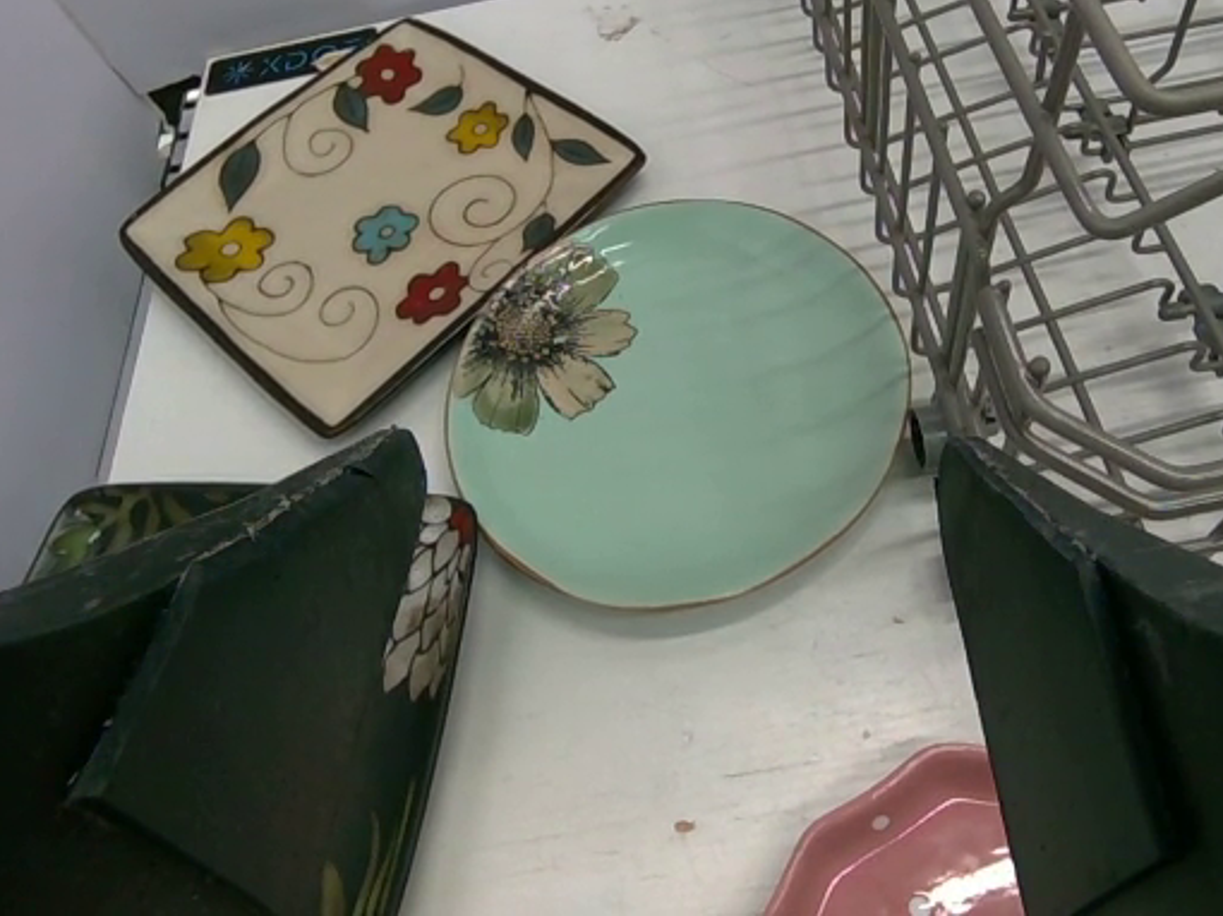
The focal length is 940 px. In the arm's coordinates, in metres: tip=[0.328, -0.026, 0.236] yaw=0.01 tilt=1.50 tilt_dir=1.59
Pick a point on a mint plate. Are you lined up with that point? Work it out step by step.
Mint plate: at (682, 394)
Going straight down, the gripper lands at: (765, 760)
Gap right in the image ≈ -0.031 m
Gap up in the image ≈ 0.150 m
Image right, in the arm's axes = (cos(yaw), sin(yaw)) = (cos(0.01), sin(0.01)) = (1.000, 0.010)
Image up, in the arm's axes = (-sin(yaw), cos(yaw)) = (-0.010, 1.000)
Move = gap right × image right + gap up × image up = -0.031 × (1.000, 0.010) + 0.150 × (-0.010, 1.000) = (-0.033, 0.150) m
Target = tip + move = (0.328, -0.026) + (-0.033, 0.150) = (0.295, 0.124) m
Distance to move = √((-0.033)² + 0.150²) = 0.154 m
Lined up (within 0.02 m)? 0.154 ≥ 0.02, so no
